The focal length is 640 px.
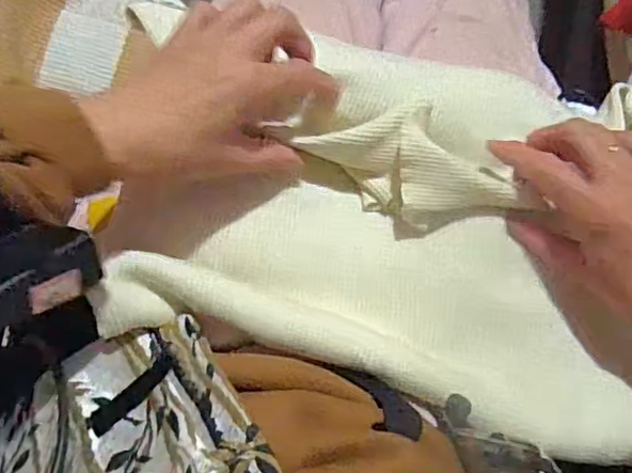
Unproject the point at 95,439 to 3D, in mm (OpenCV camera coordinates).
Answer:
(-111, 102, 331)

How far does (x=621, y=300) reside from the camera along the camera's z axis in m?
0.36

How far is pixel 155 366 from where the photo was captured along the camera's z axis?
34.6 centimetres

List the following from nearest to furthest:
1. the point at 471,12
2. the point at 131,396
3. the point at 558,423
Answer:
the point at 131,396, the point at 558,423, the point at 471,12

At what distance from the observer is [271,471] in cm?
26.8

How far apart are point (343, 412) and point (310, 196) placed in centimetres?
15.0

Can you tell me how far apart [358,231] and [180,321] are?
0.12 meters

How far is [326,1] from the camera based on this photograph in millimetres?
461

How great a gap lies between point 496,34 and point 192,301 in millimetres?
299

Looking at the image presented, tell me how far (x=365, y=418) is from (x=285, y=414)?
0.129ft

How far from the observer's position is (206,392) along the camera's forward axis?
0.32 meters

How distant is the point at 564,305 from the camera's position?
0.40m

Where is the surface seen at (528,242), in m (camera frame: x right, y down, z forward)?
(0.133, 0.004, 0.393)

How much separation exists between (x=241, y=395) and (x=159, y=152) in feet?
0.42

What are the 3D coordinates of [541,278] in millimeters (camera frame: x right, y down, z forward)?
(144, 26, 404)

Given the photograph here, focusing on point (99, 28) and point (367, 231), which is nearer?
point (367, 231)

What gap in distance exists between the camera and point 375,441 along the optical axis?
302 mm

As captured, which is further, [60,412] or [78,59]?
[78,59]

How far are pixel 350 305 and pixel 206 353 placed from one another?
0.10 meters

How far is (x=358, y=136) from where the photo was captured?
38.8 centimetres

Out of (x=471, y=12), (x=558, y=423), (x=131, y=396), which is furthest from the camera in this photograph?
(x=471, y=12)

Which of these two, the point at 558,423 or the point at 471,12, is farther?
the point at 471,12

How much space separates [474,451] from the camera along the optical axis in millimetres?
313
